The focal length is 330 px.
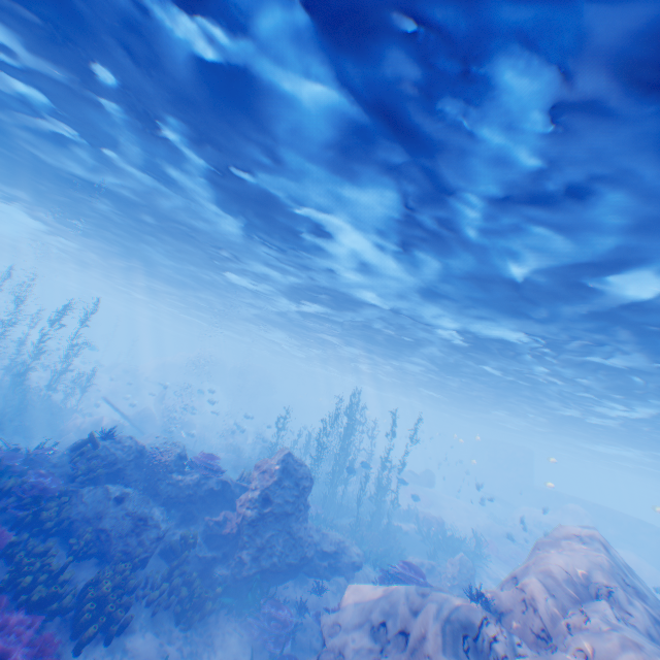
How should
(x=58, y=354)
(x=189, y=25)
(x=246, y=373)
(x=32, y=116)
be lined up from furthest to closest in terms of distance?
(x=246, y=373)
(x=58, y=354)
(x=32, y=116)
(x=189, y=25)

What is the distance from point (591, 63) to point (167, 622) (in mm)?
14442

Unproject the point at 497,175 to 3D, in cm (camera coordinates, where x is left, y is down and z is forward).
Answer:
(-388, -357, 763)

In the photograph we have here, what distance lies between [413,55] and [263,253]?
38.3ft

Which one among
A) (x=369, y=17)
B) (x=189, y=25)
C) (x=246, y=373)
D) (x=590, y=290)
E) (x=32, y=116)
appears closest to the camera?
(x=369, y=17)

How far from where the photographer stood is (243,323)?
37344 mm

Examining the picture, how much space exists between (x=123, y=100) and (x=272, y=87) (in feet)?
16.8

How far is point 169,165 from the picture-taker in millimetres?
11734

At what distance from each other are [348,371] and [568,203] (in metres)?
40.3

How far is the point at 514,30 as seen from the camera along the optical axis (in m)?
5.05

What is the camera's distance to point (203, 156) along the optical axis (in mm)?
10570

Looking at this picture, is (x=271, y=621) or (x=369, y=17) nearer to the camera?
(x=369, y=17)

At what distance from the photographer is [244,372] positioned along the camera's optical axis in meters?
50.9

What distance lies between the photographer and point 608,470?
57.1 metres

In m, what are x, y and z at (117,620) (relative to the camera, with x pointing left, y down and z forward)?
(4.74, 6.47, 7.35)

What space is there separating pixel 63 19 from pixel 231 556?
15047mm

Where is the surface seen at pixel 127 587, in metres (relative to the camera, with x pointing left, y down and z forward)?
(4.81, 6.10, 7.83)

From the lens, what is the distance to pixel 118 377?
39.8 metres

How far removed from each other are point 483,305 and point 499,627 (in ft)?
35.0

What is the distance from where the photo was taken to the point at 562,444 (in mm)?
45844

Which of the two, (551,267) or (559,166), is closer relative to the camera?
(559,166)

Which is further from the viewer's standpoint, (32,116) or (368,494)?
(368,494)

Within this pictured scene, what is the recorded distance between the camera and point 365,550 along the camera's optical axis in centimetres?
1719
